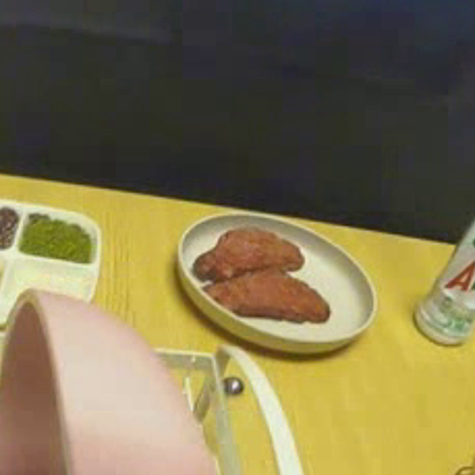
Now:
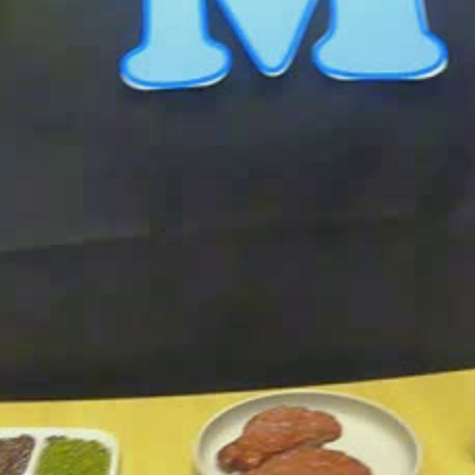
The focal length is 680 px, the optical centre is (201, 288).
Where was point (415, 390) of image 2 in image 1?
[373, 246]
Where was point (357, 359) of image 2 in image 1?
[324, 204]
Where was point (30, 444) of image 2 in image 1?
[13, 218]
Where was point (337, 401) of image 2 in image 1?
[305, 236]
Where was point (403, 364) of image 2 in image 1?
[364, 219]
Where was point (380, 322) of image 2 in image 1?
[341, 179]
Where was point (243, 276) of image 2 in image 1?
[235, 107]
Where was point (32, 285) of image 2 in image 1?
[33, 72]
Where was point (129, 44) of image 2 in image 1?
out of view
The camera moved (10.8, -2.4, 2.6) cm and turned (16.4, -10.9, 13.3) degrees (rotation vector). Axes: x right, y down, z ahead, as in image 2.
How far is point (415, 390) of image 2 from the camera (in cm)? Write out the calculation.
Match in image 1: (373, 246)
Lens distortion: too large to triangulate
Depth by eye ≈ 70.5 cm
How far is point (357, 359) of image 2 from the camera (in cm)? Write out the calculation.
Match in image 1: (324, 204)
Lens distortion: too large to triangulate
Depth by eye ≈ 80.1 cm
